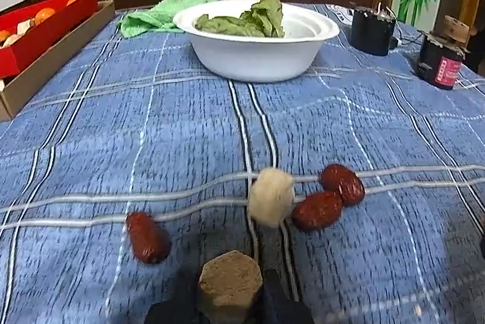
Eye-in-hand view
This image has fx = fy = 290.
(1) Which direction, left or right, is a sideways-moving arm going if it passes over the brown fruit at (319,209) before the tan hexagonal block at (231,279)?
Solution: left
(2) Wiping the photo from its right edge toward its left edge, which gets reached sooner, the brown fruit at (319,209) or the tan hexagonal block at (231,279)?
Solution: the brown fruit
